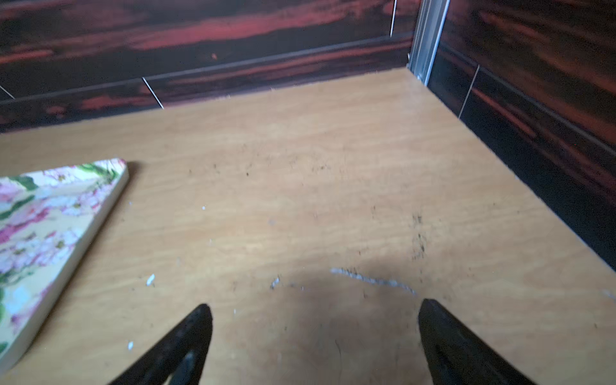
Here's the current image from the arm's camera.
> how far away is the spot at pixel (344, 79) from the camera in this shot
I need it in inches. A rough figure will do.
15 inches
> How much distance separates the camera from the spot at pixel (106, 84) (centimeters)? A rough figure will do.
38 centimeters
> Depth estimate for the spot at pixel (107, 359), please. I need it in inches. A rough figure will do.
6 inches
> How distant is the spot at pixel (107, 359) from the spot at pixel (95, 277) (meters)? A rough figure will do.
0.07 meters
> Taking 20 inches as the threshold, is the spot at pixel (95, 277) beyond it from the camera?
no
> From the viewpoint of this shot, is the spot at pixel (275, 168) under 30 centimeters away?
yes
